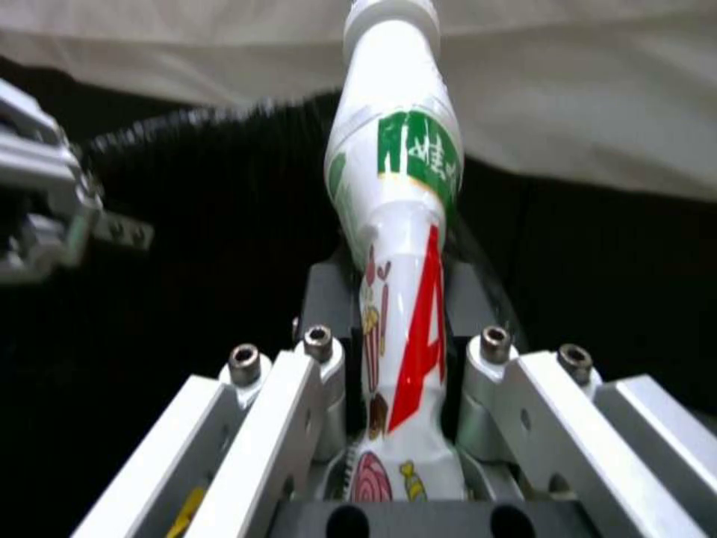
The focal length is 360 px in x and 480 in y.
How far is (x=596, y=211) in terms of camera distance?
0.875 ft

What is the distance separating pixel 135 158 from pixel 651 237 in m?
0.33

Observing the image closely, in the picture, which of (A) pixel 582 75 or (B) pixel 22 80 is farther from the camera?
(B) pixel 22 80

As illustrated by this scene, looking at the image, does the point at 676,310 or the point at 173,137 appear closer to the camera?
the point at 173,137

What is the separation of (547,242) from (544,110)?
7.9 centimetres

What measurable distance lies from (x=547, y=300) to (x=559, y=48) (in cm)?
14.4

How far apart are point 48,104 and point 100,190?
0.36m

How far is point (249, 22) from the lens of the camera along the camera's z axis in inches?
11.06

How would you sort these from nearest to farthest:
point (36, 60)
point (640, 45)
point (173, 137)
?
point (173, 137) < point (640, 45) < point (36, 60)

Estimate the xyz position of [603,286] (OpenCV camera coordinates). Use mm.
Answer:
(192, 10, 277)

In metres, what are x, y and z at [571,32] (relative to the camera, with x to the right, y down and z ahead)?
(0.137, -0.114, 0.227)

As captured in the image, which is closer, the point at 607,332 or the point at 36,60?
the point at 607,332

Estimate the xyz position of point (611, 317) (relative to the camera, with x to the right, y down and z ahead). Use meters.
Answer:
(0.200, 0.028, 0.281)

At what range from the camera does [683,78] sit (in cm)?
21.5

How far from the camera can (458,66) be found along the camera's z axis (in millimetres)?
250

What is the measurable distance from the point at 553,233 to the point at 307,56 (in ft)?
0.71

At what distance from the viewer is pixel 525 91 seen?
0.25 metres

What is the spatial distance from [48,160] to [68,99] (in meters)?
0.35

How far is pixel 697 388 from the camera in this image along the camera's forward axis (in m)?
0.28

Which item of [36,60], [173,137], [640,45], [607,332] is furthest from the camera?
[36,60]

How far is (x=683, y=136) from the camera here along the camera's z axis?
0.735 ft

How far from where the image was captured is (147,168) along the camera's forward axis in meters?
0.17

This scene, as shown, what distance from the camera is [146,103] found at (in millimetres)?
382
